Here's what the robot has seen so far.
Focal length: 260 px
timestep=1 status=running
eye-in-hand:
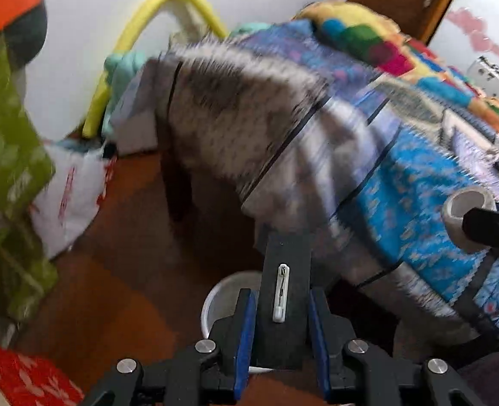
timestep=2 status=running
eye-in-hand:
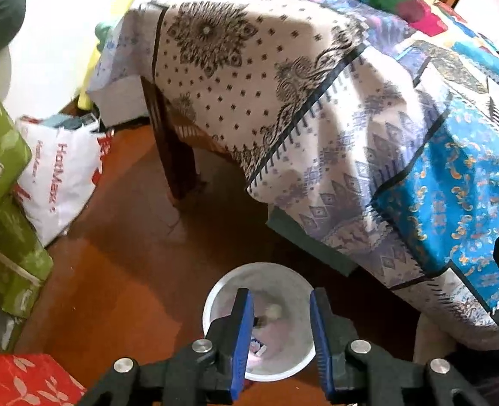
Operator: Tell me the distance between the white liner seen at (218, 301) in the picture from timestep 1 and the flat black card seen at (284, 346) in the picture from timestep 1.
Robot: Approx. 391 mm
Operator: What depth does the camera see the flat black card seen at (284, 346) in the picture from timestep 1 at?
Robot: Approx. 103 mm
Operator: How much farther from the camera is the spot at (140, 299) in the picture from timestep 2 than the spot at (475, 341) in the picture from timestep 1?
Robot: 229 mm
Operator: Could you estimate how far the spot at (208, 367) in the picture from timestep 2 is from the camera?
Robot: Approx. 70 mm
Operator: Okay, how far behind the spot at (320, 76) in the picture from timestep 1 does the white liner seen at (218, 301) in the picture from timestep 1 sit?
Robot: Approx. 148 mm
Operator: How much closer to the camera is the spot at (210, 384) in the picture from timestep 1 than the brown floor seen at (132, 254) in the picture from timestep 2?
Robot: 519 mm
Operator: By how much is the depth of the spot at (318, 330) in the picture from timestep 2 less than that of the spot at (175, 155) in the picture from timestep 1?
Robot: 394 mm
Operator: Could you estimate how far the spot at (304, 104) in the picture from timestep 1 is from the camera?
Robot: Approx. 301 mm
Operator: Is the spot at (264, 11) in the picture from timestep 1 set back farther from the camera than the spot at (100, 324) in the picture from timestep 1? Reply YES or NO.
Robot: YES
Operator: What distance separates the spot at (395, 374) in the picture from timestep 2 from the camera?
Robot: Approx. 53 mm
